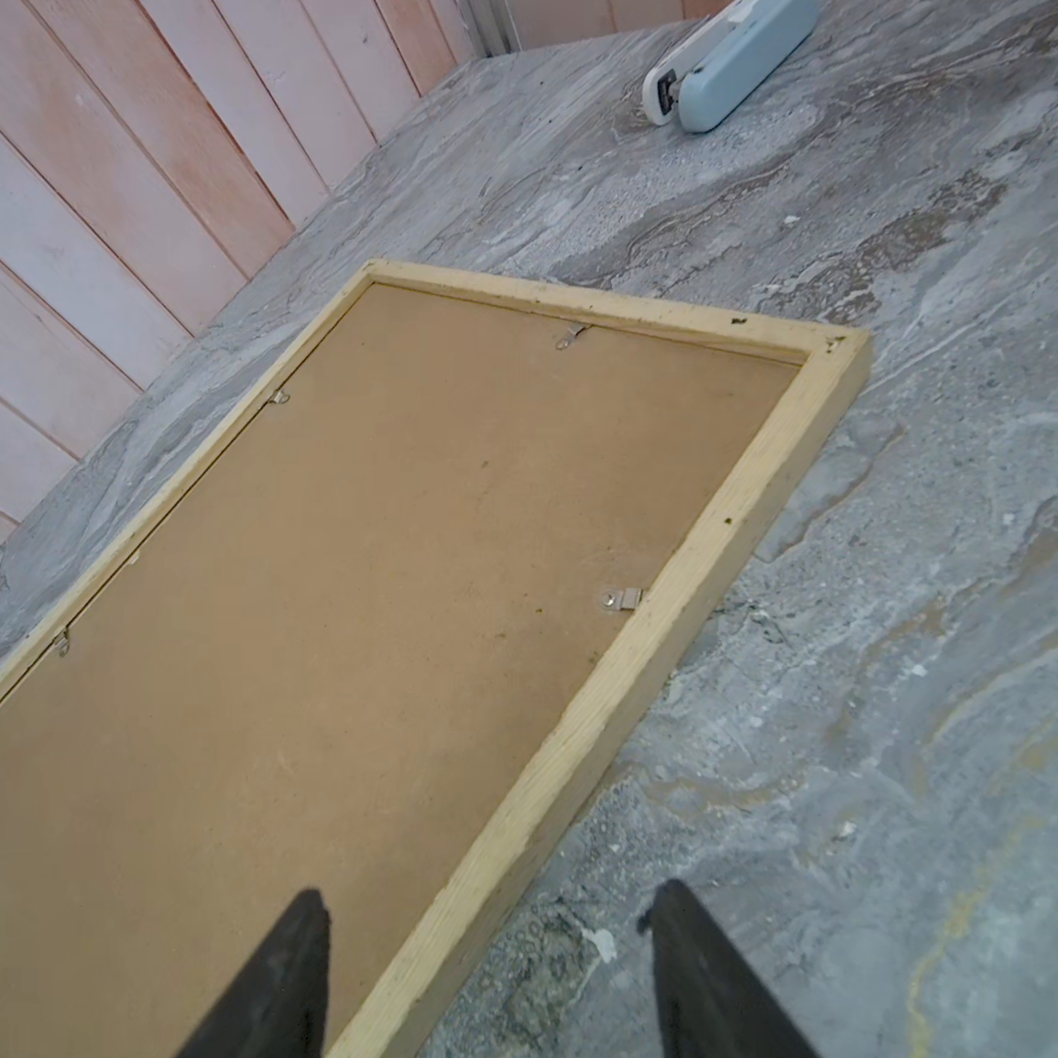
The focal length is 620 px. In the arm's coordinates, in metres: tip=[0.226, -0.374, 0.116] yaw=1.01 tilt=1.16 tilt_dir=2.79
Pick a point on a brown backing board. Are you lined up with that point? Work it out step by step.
Brown backing board: pixel (343, 692)
Going straight down, the gripper lands at: (647, 987)
Offset right in the picture ≈ -0.107 m
Offset up in the picture ≈ 0.101 m
Picture right, in the arm's axes = (cos(yaw), sin(yaw)) = (cos(1.01), sin(1.01)) = (0.532, 0.847)
Picture up, in the arm's axes = (-sin(yaw), cos(yaw)) = (-0.847, 0.532)
Move = offset right * picture right + offset up * picture up = -0.107 * (0.532, 0.847) + 0.101 * (-0.847, 0.532) = (-0.142, -0.037) m
Target = tip + move = (0.226, -0.374) + (-0.142, -0.037) = (0.084, -0.411) m
Distance to move = sqrt((-0.142)^2 + (-0.037)^2) = 0.147 m
Lined up (within 0.02 m)? 0.147 >= 0.02, so no
